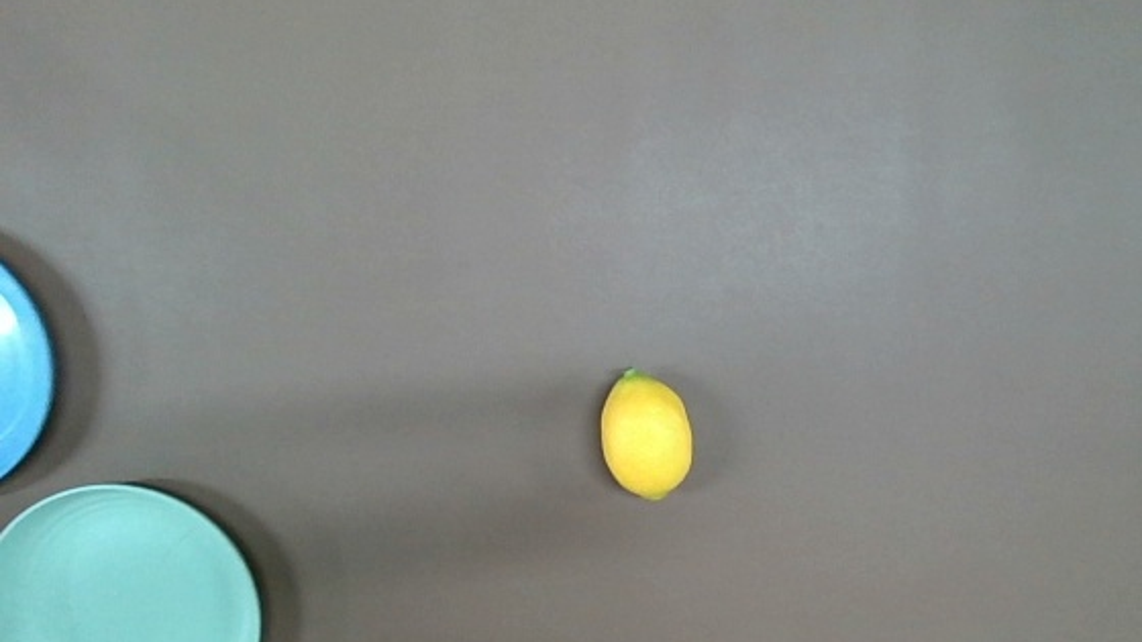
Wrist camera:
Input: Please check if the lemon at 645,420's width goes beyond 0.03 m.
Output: yep
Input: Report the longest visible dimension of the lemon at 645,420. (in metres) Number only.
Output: 0.083
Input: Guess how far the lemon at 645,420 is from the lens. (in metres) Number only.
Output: 0.522
